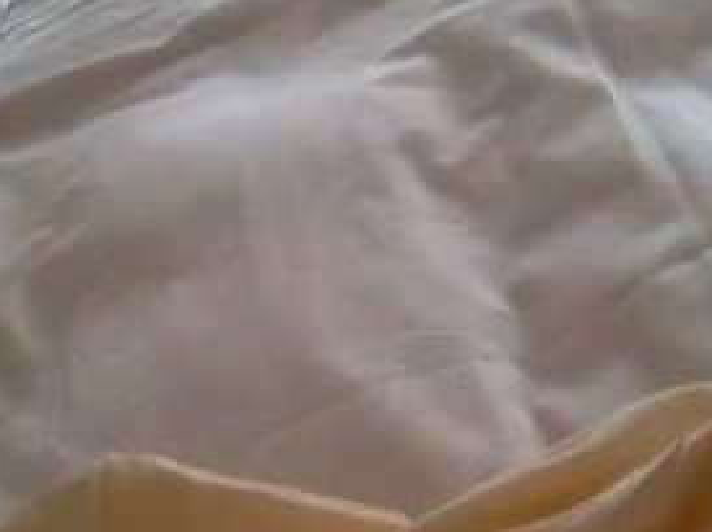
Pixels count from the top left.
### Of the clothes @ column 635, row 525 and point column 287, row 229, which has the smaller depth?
clothes @ column 635, row 525

